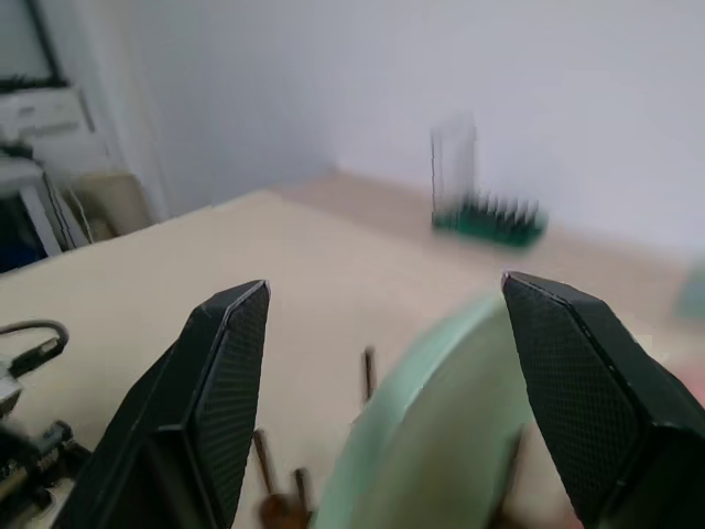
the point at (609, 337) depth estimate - 6.8 centimetres.
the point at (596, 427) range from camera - 6.6 centimetres.
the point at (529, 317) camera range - 9.0 centimetres.
